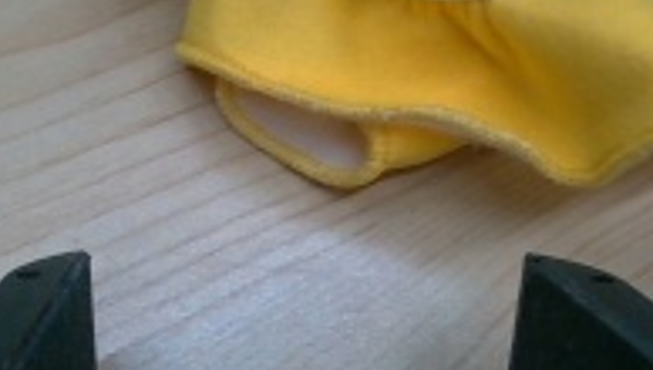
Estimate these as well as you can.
Query: Please report the distance between the lens and the spot at (5, 200). (in cm)
Result: 11.8 cm
Query: For this image, determine the depth of the spot at (156, 253). (in cm)
Result: 11.5 cm
Query: what is distance of the spot at (291, 75) to the camera
(in cm)
Result: 12.1 cm
Query: Tell me how far into the scene the spot at (75, 317) sits, measured from the camera. (in cm)
Result: 8.1 cm
Query: From the camera, how far is the spot at (345, 65) (cm)?
Result: 12.6 cm
